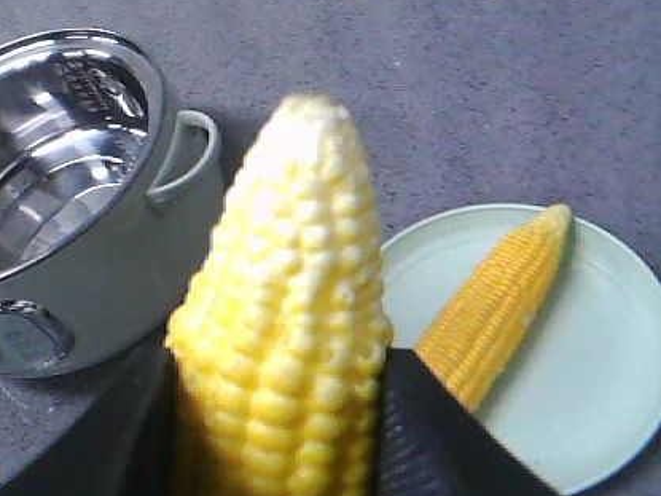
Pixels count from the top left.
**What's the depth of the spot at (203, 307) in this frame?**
I'd say 11.0 centimeters.

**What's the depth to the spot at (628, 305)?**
I'd estimate 45.7 centimeters.

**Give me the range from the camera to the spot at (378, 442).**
9.0 centimeters.

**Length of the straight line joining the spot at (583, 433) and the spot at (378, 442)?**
It's about 36.3 centimeters.

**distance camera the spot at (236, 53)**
It's roughly 73.3 centimeters from the lens.

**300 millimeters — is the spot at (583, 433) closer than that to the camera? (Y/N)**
N

